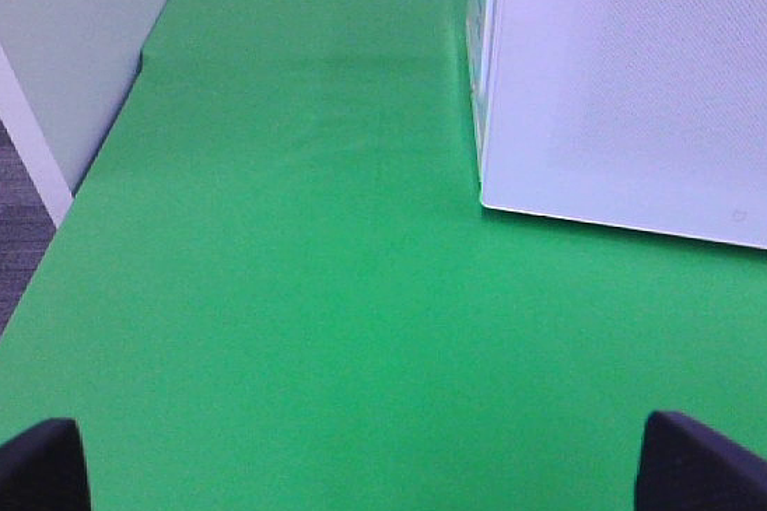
**How far in front of the tool tip does the green cloth at pixel (286,329) sit along the gripper's axis, ignoring sideways offset in centimeters? Answer in a sentence.**
Moving straight along its axis, the tool tip reaches the level of the green cloth at pixel (286,329) after 33.2 cm.

